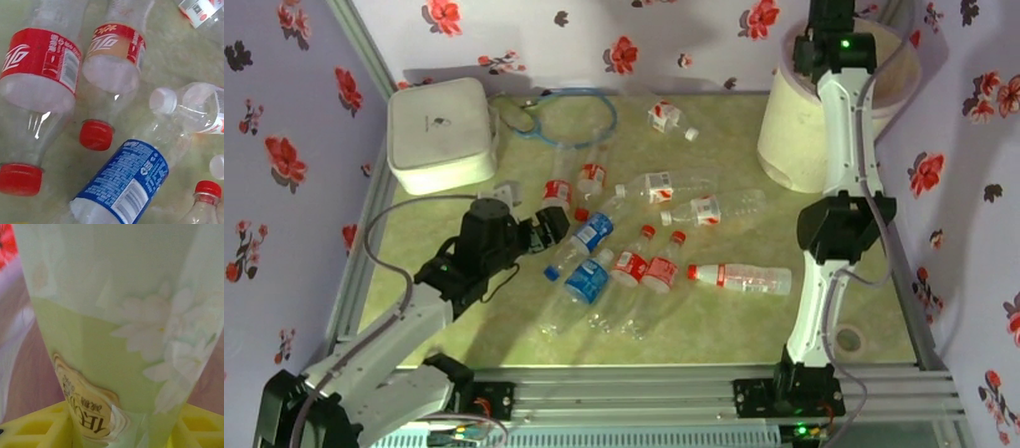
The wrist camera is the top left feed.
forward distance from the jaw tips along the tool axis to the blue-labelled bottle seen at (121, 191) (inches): 3.7
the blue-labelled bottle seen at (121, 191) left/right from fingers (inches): left by 0.7
